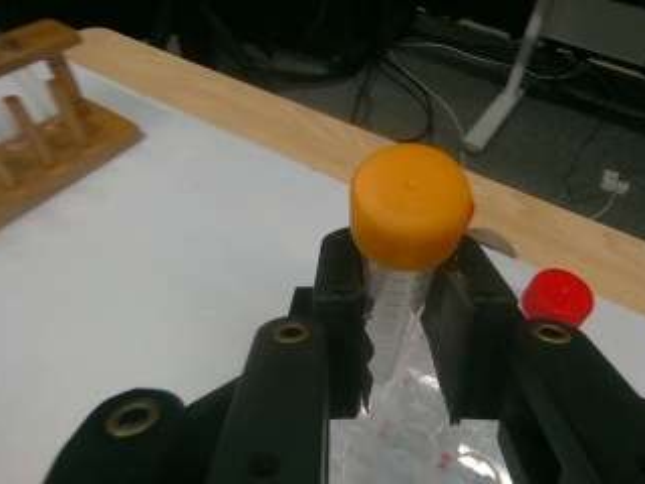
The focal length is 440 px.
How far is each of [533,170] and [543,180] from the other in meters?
0.05

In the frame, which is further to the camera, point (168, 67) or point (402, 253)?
point (168, 67)

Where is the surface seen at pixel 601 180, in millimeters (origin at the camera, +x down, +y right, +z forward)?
(-188, 852, 1276)

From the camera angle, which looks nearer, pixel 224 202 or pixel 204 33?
pixel 224 202

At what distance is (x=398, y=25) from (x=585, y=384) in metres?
1.87

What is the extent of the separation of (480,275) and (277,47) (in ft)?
5.29

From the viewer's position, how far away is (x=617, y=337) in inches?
10.64

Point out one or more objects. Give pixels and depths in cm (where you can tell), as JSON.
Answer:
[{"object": "clear plastic rack", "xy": [410, 444]}, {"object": "red cap", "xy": [559, 297], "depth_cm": 13.8}, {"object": "orange cap", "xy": [410, 206], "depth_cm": 6.1}]

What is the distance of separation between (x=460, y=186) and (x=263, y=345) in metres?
0.04

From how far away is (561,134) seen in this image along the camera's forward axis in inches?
56.44

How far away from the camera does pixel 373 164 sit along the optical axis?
0.214ft

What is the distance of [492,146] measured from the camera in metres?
1.38

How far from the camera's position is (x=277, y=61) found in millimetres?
1592

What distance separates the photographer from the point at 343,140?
0.43 metres

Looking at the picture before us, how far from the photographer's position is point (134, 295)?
290mm

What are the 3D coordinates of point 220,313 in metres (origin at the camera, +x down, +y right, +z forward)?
(0.045, -0.063, 0.280)

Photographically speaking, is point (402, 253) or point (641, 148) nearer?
point (402, 253)

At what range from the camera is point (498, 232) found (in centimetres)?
35.0
